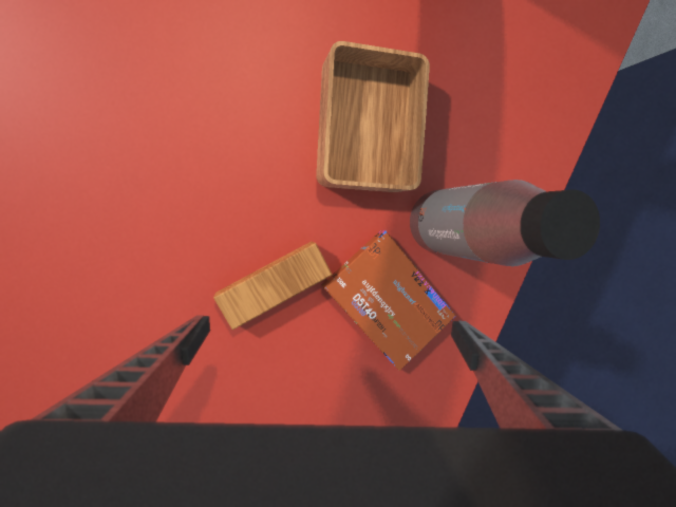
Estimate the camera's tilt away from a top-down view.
14 deg.
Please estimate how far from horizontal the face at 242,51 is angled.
0 deg.
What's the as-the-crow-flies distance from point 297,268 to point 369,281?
5.1 cm.
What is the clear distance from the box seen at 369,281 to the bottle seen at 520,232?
1.5 cm.
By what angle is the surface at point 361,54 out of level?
90 deg.
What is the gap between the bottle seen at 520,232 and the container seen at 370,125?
1.4 cm.
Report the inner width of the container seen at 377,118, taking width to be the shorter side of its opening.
5.8 cm.
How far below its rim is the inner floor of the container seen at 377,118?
2.5 cm.
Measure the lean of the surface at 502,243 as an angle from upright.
21 deg.
